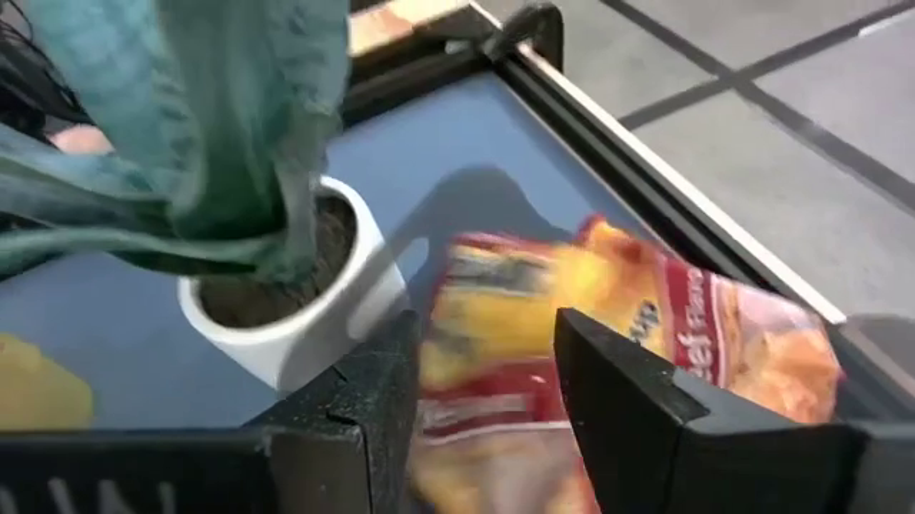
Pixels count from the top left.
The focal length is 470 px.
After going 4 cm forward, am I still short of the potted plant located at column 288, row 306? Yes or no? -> Yes.
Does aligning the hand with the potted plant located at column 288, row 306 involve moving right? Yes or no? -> No.
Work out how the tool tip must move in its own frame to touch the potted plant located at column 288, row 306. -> 8.2 cm to the left, 3.5 cm down, 8.7 cm forward.
